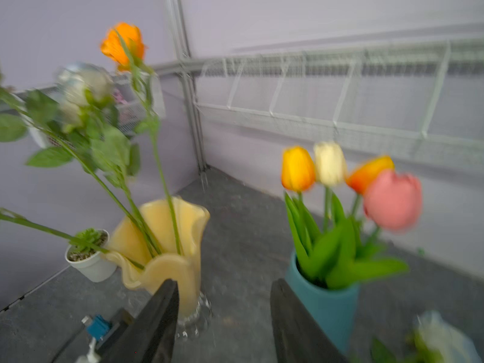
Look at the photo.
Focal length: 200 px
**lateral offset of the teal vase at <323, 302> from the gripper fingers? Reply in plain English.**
In the left-right direction, the teal vase at <323, 302> is displaced from the claw by 10.2 centimetres to the right.

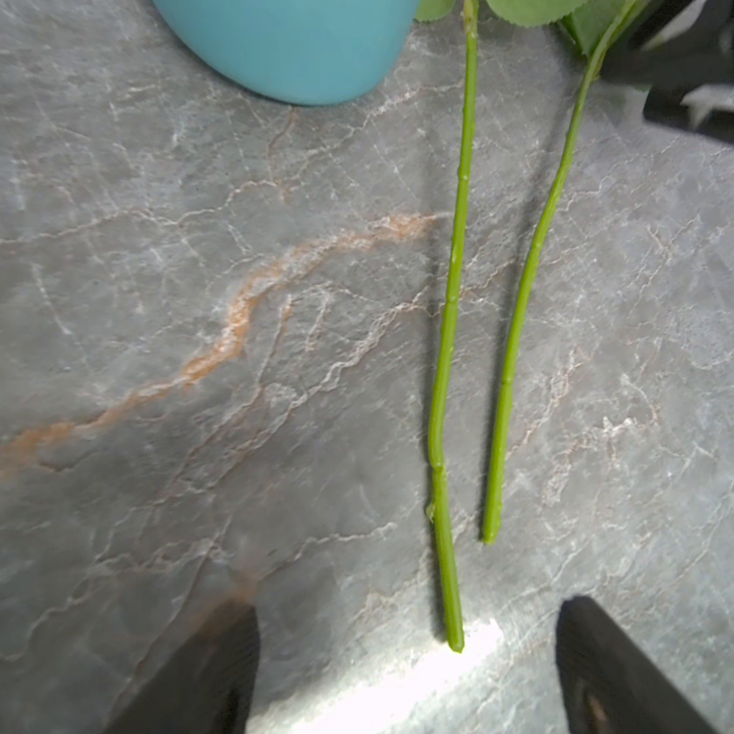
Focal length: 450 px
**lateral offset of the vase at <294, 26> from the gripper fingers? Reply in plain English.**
In the left-right direction, the vase at <294, 26> is displaced from the claw by 3.4 centimetres to the left.

